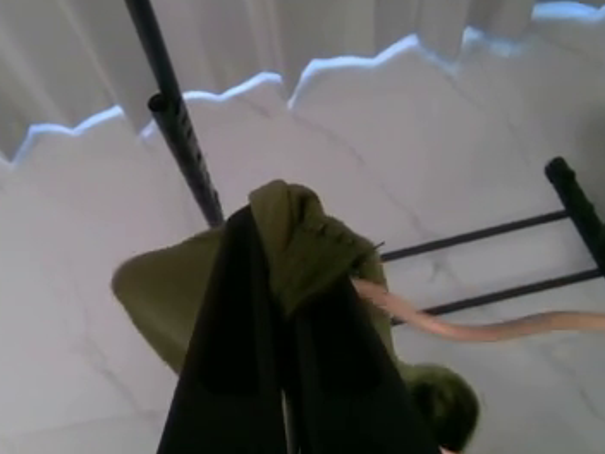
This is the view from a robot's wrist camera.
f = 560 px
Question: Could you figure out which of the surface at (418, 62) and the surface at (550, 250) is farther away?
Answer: surface at (418, 62)

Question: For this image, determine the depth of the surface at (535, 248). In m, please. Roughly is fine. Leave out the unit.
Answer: 1.3

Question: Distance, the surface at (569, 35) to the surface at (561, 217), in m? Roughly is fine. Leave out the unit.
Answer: 0.5

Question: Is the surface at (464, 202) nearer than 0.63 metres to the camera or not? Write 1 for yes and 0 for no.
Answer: 0

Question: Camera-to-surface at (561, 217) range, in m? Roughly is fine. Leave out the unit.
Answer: 1.3

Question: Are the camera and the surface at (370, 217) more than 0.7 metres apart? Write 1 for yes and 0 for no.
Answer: 1

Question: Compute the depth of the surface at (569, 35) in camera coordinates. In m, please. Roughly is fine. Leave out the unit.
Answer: 1.5

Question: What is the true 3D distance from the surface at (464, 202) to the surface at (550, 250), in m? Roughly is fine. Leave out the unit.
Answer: 0.2

